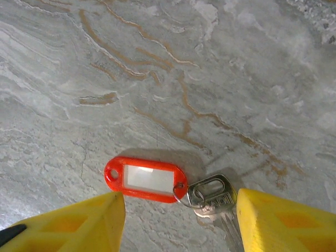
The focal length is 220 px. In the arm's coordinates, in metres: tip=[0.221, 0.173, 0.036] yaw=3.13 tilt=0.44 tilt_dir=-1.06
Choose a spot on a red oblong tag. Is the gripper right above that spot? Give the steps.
Red oblong tag: at (145, 178)
Going straight down, the gripper lands at: (189, 183)
Gap right in the image ≈ -0.025 m
Gap up in the image ≈ 0.001 m
Image right, in the arm's axes = (cos(yaw), sin(yaw)) = (cos(3.13), sin(3.13)) = (-1.000, 0.012)
Image up, in the arm's axes = (-sin(yaw), cos(yaw)) = (-0.012, -1.000)
Move = gap right × image right + gap up × image up = -0.025 × (-1.000, 0.012) + 0.001 × (-0.012, -1.000) = (0.025, -0.001) m
New position = tip + move = (0.221, 0.173) + (0.025, -0.001) = (0.246, 0.172) m
Length of the move = √(0.025² + (-0.001)²) = 0.025 m
Lined up (within 0.02 m)? 0.025 ≥ 0.02, so no
